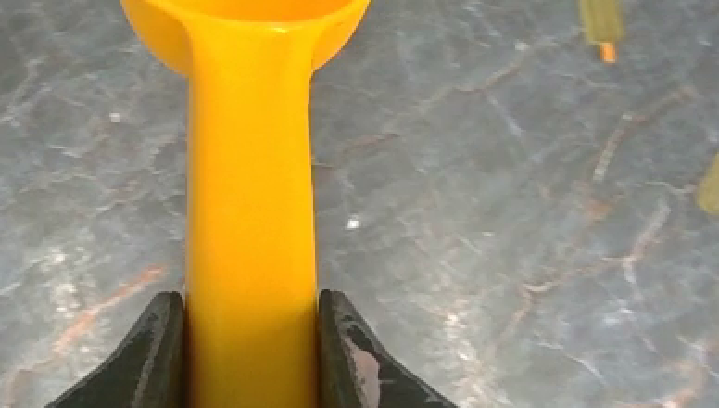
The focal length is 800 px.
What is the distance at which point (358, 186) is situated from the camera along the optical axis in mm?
338

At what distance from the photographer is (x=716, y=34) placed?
0.375m

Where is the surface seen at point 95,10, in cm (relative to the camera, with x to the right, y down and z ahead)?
(-10.8, -7.9, 31.6)

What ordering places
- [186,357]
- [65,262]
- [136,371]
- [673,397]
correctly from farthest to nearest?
[673,397] → [65,262] → [186,357] → [136,371]

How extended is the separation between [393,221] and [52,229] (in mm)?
140

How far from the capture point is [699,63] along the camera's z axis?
1.224 feet

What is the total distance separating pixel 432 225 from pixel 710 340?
0.444 ft

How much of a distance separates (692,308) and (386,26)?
0.596 ft

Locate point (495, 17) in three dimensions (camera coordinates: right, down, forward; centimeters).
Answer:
(5.7, -8.0, 35.3)

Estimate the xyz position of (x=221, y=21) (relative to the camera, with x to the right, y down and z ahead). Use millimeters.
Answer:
(-28, -36, 156)

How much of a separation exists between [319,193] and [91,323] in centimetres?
10.7

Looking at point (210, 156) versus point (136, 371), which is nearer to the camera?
point (136, 371)

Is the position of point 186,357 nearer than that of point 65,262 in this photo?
Yes

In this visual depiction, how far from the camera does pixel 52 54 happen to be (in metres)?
0.312

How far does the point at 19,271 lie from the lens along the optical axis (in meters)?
0.306

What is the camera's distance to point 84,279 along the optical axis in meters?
0.312

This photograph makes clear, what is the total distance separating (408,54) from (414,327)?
0.376 ft

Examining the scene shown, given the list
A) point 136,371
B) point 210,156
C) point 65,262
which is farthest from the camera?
point 65,262

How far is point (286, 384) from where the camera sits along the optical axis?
0.420ft

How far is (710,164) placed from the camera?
1.222 feet

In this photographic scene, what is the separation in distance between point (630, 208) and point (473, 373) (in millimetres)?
100

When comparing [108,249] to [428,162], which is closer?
[108,249]

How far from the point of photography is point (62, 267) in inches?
12.20
